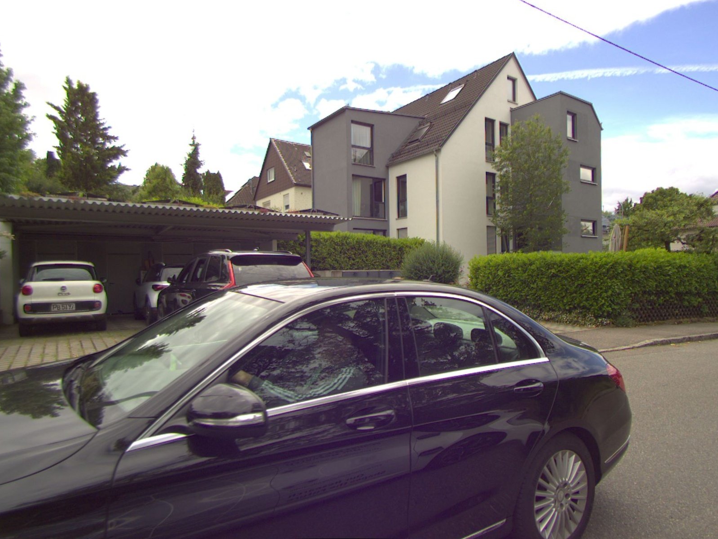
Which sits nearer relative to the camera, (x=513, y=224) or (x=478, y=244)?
(x=513, y=224)

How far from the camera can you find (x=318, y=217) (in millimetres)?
14621

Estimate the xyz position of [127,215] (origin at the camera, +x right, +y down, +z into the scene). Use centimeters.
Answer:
(-627, -141, 1182)

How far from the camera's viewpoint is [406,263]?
17.8m

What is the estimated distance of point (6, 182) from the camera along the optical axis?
43.5 ft

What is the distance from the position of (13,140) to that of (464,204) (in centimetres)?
1936

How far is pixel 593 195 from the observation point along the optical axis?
84.0ft

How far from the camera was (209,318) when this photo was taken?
7.36 feet

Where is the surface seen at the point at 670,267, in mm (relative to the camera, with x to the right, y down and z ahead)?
(9058, -46, 13076)

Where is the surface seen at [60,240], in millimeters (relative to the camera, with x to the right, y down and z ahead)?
(-9725, -895, 14180)

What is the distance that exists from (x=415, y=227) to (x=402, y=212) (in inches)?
122

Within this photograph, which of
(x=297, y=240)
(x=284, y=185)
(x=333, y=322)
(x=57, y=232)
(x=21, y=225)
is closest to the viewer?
(x=333, y=322)

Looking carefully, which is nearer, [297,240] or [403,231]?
[297,240]

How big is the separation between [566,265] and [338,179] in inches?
592

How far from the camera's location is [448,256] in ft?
57.9

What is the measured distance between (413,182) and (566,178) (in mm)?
8100

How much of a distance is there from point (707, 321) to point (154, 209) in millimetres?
15883

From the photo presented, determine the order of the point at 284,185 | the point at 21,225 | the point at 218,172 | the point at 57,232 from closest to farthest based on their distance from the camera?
the point at 21,225
the point at 57,232
the point at 284,185
the point at 218,172

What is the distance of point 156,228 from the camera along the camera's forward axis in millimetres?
14573

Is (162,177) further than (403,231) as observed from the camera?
No

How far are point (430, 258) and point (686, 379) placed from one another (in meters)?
11.4

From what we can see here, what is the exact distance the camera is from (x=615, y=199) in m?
76.8

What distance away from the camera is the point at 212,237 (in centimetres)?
1746
